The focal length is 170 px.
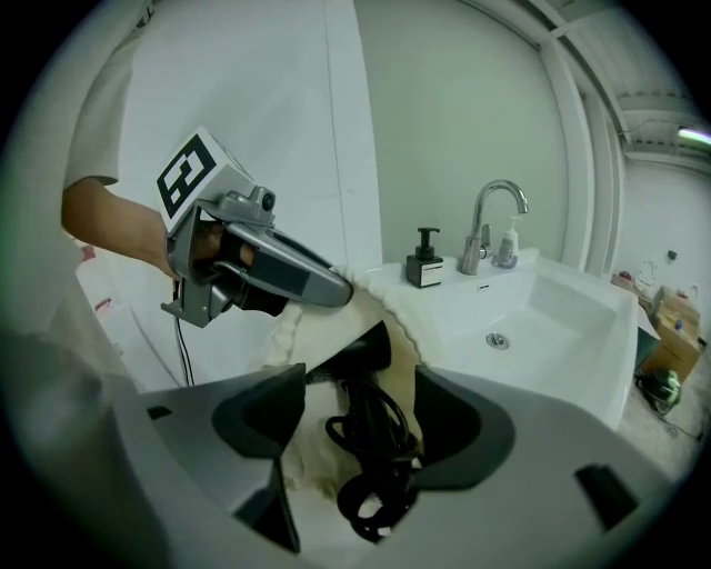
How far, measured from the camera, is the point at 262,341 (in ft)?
1.707

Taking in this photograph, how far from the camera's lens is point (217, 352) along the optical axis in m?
0.525

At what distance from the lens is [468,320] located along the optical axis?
412 millimetres

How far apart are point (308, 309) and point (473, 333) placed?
478 millimetres

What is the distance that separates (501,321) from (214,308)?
665mm

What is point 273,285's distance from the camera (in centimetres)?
11.1

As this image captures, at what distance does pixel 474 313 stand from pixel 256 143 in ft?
2.413

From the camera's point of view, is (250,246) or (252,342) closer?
(250,246)

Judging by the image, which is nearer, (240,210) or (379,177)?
(240,210)

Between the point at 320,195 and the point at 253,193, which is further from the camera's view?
the point at 320,195

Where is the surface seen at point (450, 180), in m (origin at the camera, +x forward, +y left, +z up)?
(0.532, -0.353, 0.398)

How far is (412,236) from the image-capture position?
0.593 metres

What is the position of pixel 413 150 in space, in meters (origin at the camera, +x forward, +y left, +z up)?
(0.479, -0.196, 0.470)

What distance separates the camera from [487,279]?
41.3cm

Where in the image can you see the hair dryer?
[368,353]

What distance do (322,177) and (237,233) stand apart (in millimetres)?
350

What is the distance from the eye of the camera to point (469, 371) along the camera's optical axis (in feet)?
1.038

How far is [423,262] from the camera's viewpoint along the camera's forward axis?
365 mm
